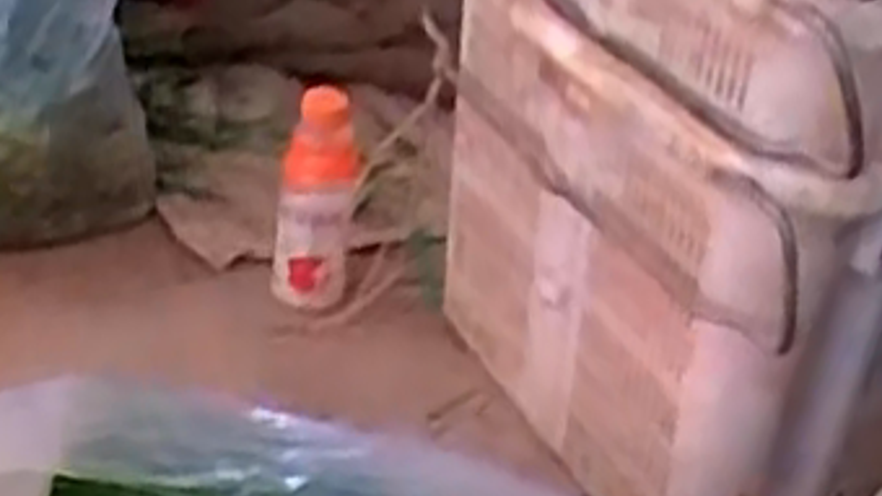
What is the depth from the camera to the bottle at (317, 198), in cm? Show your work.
Edges: (332, 84), (304, 311)
Real size parallel to the image plane ≈ 19.6 cm
Size in pixels = √((332 - 304)² + (311 - 84)²) = 229 px
Focal length ≈ 1620 px
Distance = focal length × real size / size in pixels = 1620 × 19.6 / 229 = 138.7 cm
